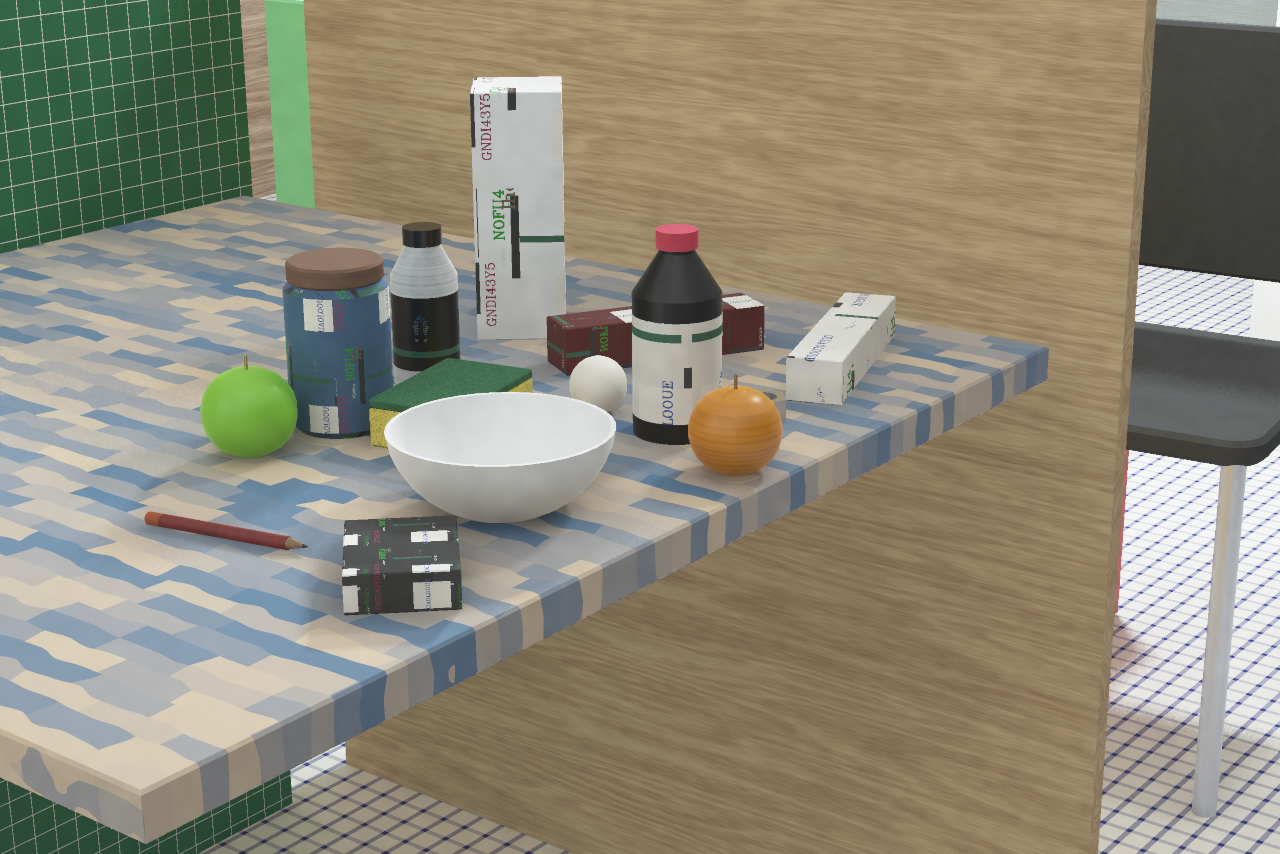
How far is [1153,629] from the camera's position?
118.42 inches

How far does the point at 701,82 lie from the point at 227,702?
3.469 ft

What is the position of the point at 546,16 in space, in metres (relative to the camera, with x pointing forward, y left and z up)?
(2.147, 0.093, 0.407)

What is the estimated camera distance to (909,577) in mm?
2053

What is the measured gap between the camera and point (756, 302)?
1.748 meters

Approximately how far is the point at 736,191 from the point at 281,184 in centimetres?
112.4

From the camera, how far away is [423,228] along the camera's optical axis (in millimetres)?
1637

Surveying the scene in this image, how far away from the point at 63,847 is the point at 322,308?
100.7 centimetres

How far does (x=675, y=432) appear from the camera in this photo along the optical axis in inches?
60.29

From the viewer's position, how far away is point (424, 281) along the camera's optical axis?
1.632 meters

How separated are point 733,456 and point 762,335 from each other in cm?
32.1

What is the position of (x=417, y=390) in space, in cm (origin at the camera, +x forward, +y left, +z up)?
(154.4, 15.9, 2.6)

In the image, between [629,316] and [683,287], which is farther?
[629,316]

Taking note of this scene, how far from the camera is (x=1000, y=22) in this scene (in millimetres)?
1843

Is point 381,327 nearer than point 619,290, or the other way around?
point 381,327

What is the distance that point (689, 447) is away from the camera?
1.529 metres

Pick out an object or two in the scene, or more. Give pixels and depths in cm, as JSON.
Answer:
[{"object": "pen", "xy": [222, 531], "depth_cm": 136.5}, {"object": "jar", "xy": [337, 338], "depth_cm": 152.2}]

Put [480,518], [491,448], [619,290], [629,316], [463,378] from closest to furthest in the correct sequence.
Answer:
[480,518]
[491,448]
[463,378]
[629,316]
[619,290]
